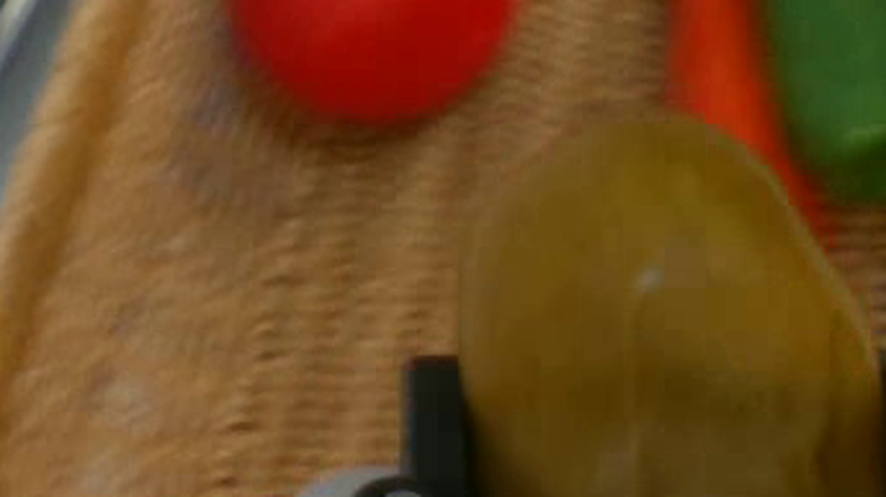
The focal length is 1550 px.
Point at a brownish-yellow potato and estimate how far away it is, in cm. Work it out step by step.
Position in the image: (670, 369)
Opposite edges: (474, 417), (883, 386)
Span in pixels = √((883 - 474)² + (417 - 386)²) = 410 px
Physical span ≈ 4.4 cm
Distance = focal length · physical span / span in pixels = 1550 · 4.4 / 410 = 16.6 cm
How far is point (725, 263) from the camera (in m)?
0.167
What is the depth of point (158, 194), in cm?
41.3
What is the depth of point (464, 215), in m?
0.420
